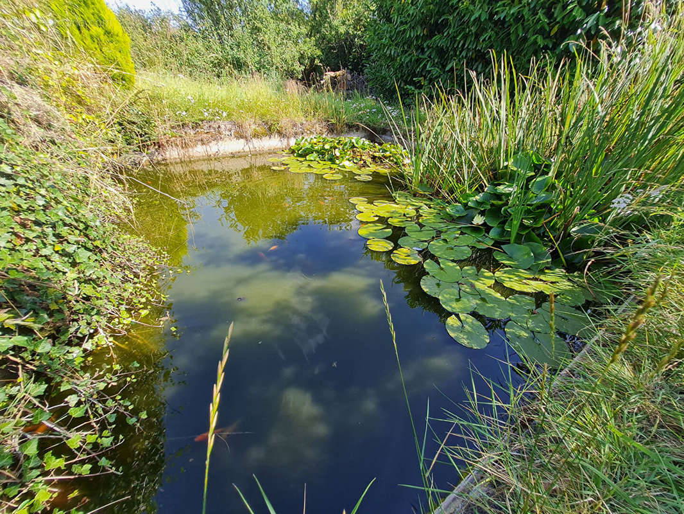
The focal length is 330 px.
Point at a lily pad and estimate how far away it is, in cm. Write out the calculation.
Pixel: (468, 331)
Edge pixels: (446, 320), (488, 342)
Size in the image = √((488 - 446)² + (342 - 320)²) = 47 px
Real size ≈ 17.0 cm
Distance = focal length × real size / size in the image = 330 × 17.0 / 47 = 119.4 cm
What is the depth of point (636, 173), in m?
1.254
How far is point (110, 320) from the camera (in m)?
1.167
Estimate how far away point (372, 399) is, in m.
1.038
